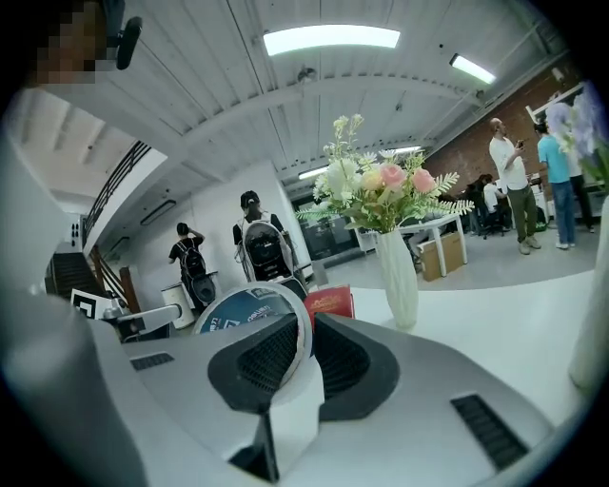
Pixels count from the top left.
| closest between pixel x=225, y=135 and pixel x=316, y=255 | pixel x=225, y=135 |
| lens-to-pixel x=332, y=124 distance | 2.16 m |
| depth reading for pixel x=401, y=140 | 3.03 m |
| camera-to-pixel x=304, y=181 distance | 4.09 m |
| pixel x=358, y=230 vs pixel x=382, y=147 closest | pixel x=382, y=147 |
